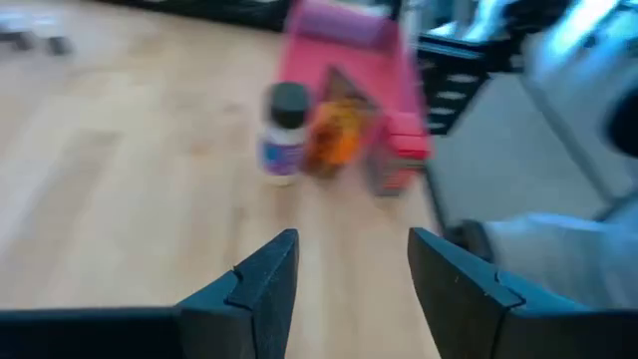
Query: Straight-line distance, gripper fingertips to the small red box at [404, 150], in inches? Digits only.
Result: 9.5
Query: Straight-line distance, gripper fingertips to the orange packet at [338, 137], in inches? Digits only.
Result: 9.5
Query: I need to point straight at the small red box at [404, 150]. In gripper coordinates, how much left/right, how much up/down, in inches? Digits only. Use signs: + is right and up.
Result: 2.9, -1.0
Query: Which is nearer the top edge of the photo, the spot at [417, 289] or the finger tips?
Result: the finger tips
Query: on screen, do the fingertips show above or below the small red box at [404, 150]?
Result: below
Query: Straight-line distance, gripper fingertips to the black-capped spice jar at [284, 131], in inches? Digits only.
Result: 8.3
